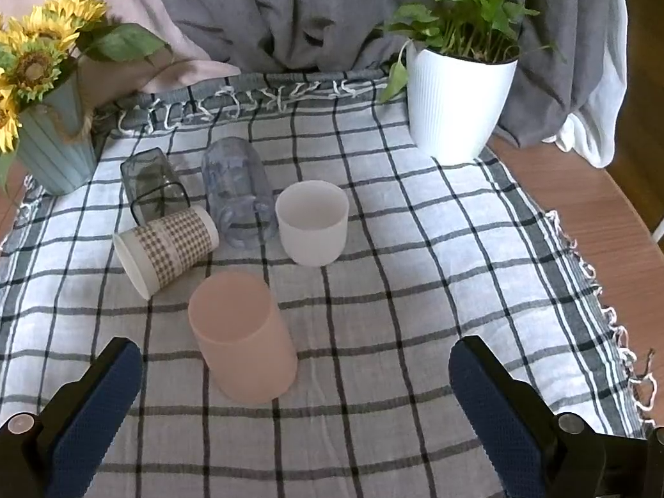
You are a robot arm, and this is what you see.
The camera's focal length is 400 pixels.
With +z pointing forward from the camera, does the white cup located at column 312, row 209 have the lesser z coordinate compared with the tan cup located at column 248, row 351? No.
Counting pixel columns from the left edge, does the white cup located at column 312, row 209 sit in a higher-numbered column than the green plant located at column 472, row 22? No.
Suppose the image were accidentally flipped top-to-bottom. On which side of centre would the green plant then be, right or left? Right.
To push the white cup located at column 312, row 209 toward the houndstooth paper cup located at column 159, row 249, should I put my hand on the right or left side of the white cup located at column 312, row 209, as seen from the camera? Right.
